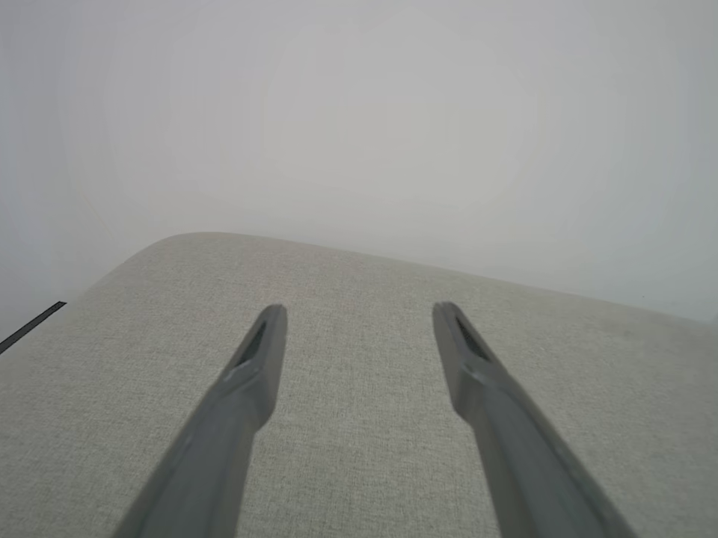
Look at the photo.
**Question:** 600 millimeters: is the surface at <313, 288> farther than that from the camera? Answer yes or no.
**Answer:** no

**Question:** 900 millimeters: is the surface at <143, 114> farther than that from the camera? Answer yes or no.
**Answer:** no

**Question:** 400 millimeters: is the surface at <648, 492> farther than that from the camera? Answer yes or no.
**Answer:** no

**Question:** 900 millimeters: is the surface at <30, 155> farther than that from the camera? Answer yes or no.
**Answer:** no

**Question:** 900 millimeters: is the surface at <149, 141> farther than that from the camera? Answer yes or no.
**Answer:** no

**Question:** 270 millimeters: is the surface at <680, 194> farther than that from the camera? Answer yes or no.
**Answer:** yes

